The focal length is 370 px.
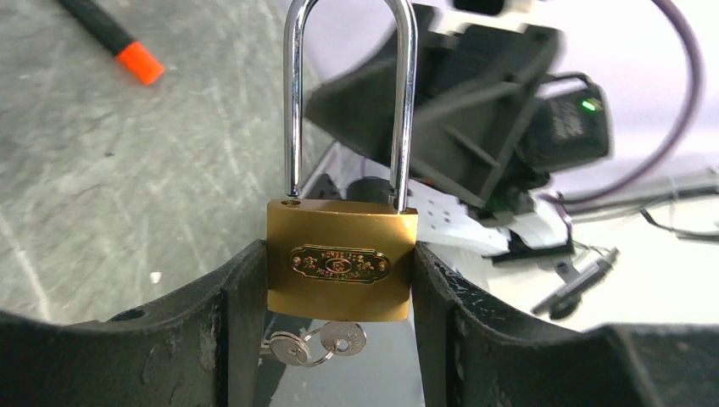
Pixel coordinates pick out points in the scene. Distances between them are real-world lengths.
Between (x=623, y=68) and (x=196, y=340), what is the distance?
2.203 feet

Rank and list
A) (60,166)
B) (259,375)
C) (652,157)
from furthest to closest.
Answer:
(652,157) → (259,375) → (60,166)

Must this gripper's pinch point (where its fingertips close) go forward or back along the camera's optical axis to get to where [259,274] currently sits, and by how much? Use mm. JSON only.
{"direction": "back", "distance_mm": 29}

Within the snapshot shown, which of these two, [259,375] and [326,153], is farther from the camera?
[326,153]

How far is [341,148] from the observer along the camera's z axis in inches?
25.38

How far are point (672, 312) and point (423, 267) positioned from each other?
120.6 cm

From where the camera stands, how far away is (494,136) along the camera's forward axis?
0.640 feet

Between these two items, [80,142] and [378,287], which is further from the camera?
[80,142]

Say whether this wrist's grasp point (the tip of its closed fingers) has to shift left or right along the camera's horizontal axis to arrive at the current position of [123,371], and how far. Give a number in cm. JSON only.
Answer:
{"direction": "left", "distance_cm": 2.8}

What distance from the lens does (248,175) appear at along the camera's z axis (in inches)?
17.59

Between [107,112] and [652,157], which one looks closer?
[107,112]

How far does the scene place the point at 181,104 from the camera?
384 millimetres

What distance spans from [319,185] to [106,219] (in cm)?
30.5

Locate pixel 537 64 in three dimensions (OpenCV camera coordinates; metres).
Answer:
(0.092, -0.072, 0.187)

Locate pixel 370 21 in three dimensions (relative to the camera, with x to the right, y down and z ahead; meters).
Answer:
(0.019, -0.303, 0.600)

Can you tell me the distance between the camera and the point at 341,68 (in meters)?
0.667

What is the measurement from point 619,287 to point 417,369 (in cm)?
61.8

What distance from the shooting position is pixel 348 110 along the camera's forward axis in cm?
18.8

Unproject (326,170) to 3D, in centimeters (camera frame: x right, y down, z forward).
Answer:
(-5.3, -5.8, 59.5)

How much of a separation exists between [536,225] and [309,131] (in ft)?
1.160

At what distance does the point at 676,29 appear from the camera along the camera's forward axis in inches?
18.43

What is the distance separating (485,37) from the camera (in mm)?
215

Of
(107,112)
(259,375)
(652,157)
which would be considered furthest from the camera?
(652,157)

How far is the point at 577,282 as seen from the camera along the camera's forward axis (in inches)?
23.95

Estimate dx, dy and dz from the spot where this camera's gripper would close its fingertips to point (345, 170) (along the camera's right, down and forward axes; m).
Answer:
(-0.017, -0.080, 0.492)

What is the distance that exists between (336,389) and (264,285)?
443mm

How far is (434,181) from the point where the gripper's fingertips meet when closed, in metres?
0.057
